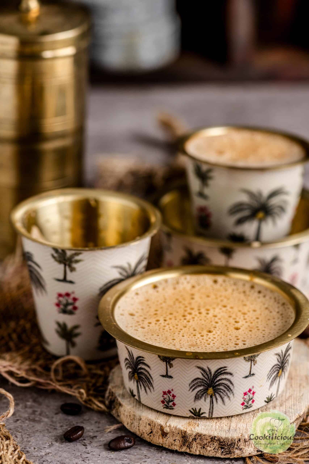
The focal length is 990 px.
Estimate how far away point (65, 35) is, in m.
0.56
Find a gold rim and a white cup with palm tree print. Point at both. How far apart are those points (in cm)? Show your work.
Gold rim: at (84, 195), depth ≈ 51.9 cm
White cup with palm tree print: at (82, 261), depth ≈ 46.4 cm
Gap across the image ≈ 3.3 cm
Depth gap = 51.9 - 46.4 = 5.5 cm
Distance = sqrt(gap across the image^2 + depth gap^2) = sqrt(3.3^2 + 5.5^2) = 6.4 cm
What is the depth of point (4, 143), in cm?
57.6
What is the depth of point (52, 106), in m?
0.58
